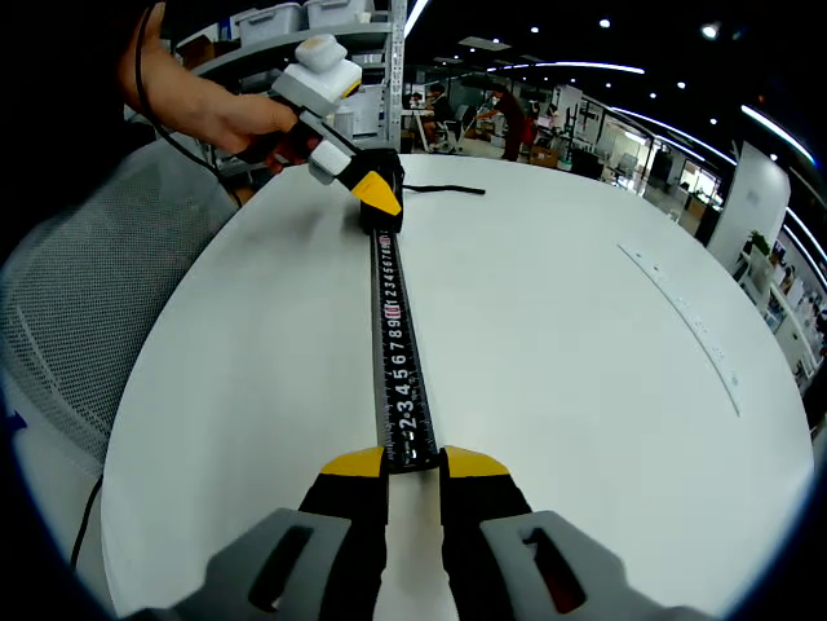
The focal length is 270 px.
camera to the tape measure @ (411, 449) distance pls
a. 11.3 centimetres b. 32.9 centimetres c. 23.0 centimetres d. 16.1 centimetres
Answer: a
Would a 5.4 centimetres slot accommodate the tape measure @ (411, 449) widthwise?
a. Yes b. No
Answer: a
